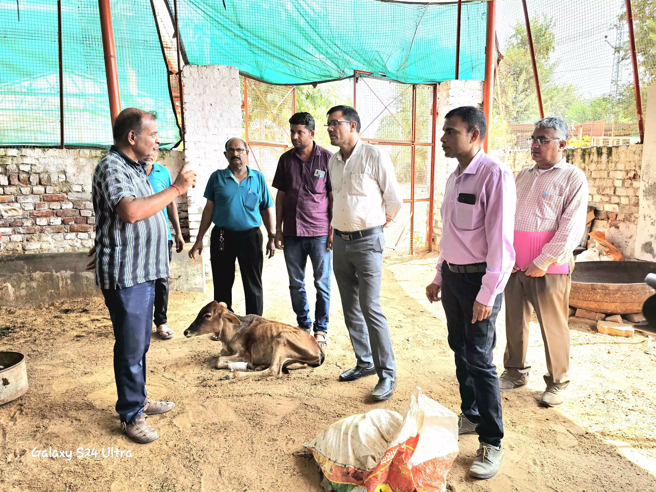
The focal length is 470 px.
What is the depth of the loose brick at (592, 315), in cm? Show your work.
Opposite edges: (575, 312), (605, 318)
True size ≈ 34.3 cm
Size in pixels = √((605 - 575)² + (318 - 312)²) = 31 px
Depth = focal length × true size / size in pixels = 470 × 34.3 / 31 = 520.0 cm
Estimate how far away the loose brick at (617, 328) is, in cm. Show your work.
Opposite edges: (596, 326), (633, 331)
True size ≈ 39.7 cm
Size in pixels = √((633 - 596)² + (331 - 326)²) = 37 px
Depth = focal length × true size / size in pixels = 470 × 39.7 / 37 = 504.3 cm
